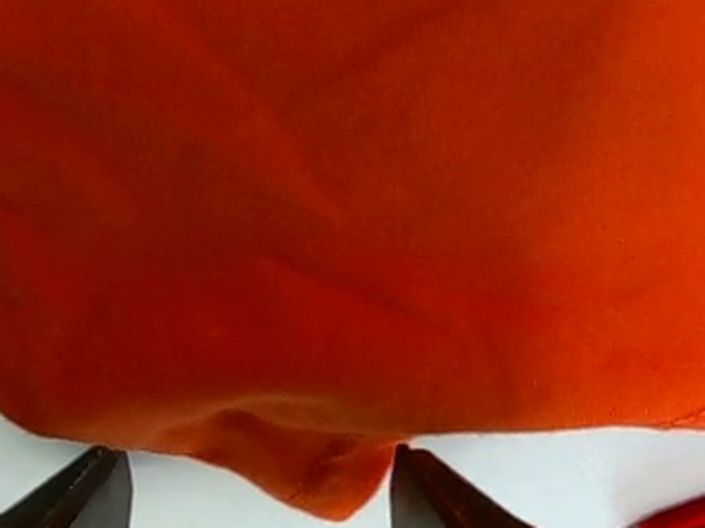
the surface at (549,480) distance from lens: 198 millimetres
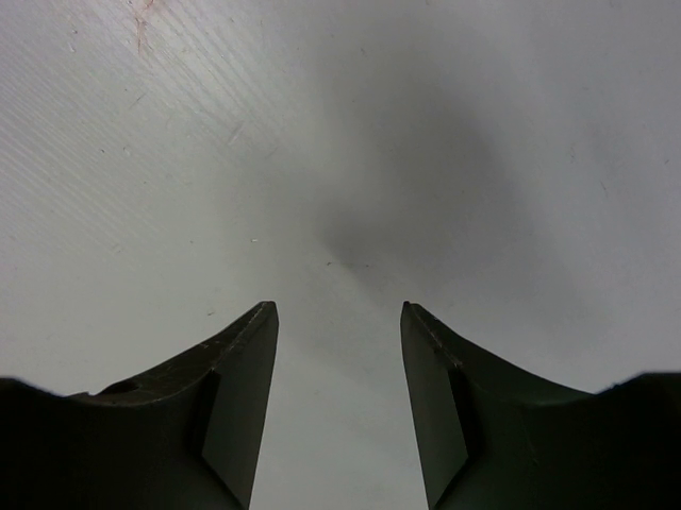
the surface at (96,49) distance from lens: 145 millimetres
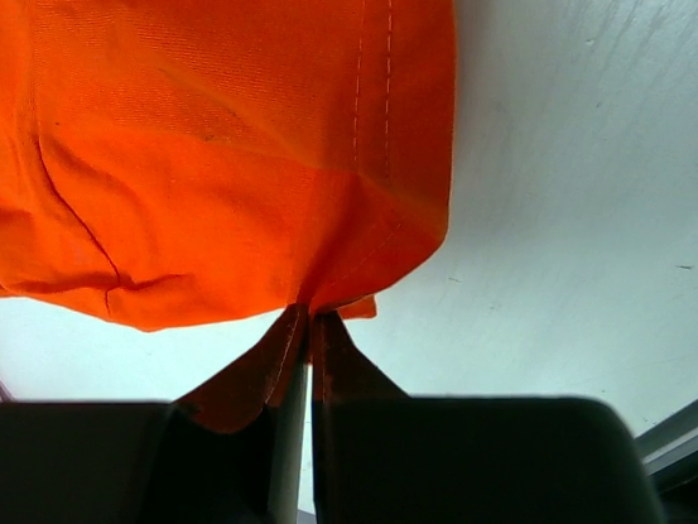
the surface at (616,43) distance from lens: 103 millimetres
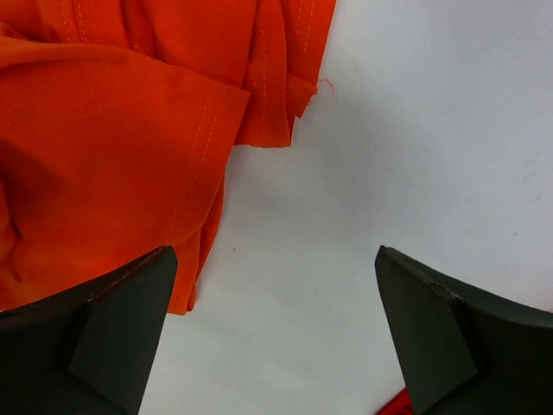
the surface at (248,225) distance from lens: 235 millimetres
